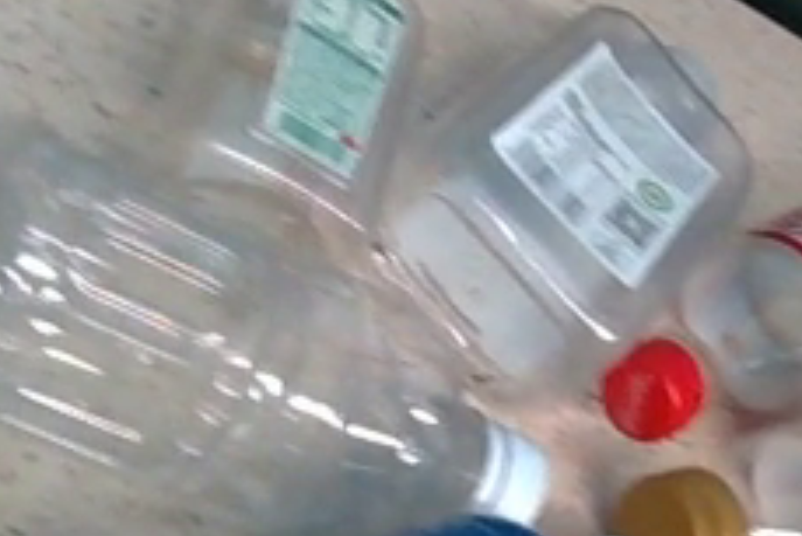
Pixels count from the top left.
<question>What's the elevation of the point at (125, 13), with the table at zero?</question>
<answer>0.000 meters.</answer>
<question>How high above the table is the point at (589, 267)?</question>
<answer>0.051 meters.</answer>
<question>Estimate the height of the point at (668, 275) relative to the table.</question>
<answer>0.050 meters.</answer>
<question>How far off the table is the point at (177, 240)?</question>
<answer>0.068 meters.</answer>
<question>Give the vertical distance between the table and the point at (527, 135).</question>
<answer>0.052 meters.</answer>
